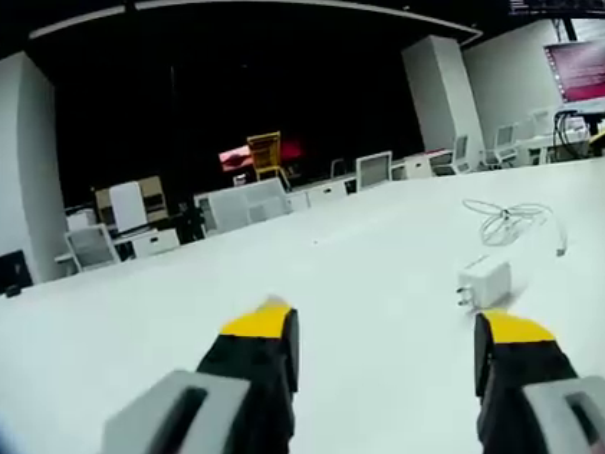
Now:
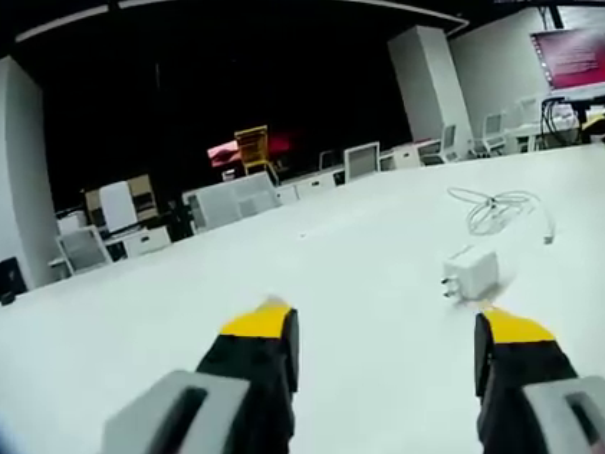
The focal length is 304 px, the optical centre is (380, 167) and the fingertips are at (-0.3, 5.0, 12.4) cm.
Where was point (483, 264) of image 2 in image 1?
[497, 274]
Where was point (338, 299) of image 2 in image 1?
[349, 305]
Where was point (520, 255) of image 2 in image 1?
[533, 265]
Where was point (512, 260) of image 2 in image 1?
[524, 271]
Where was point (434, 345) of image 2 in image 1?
[446, 351]
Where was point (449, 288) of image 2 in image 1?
[463, 297]
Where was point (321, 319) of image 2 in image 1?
[330, 324]
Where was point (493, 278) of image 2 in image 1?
[506, 287]
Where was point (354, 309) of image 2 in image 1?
[364, 315]
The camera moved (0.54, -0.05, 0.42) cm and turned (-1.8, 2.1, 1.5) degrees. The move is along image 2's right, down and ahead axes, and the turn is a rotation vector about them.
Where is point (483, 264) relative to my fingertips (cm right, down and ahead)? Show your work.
Same point in image 1: (497, 274)
Lens distortion: too large to triangulate
Depth by eye ≈ 24.2 cm
Right of the camera ≈ 8.9 cm
Down from the camera ≈ 8.4 cm
From the fingertips = (right, down, depth) - fingertips = (8.9, 8.4, 24.2) - (-0.3, 5.0, 12.4) = (9.2, 3.4, 11.8) cm
Between the fingers? no
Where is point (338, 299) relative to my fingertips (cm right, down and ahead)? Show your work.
Same point in image 1: (349, 305)
Lens distortion: small
With the camera's turn undone = (349, 305) rotated by (1.8, -2.1, -1.5) degrees = (342, 295)
Parallax in x = 342 - 338 = 4 px, too small to triangulate
Depth by eye ≈ 30.8 cm
Right of the camera ≈ -4.6 cm
Down from the camera ≈ 14.5 cm
From the fingertips = (right, down, depth) - fingertips = (-4.6, 14.5, 30.8) - (-0.3, 5.0, 12.4) = (-4.3, 9.5, 18.4) cm
Between the fingers? no
